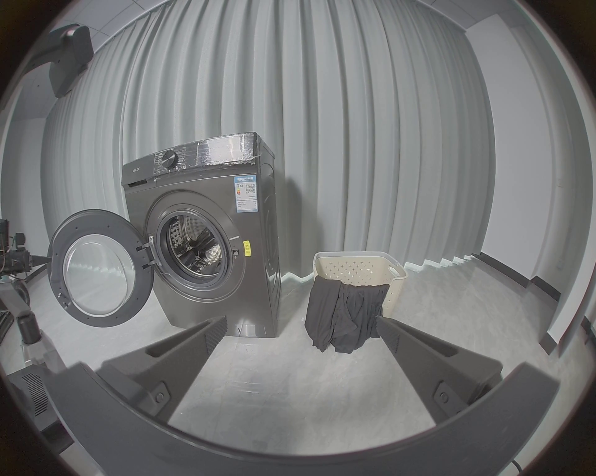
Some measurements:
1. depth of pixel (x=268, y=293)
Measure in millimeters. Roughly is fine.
582
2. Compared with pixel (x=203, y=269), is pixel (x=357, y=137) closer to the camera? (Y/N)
N
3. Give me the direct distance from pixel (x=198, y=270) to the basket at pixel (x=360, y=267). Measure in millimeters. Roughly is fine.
836
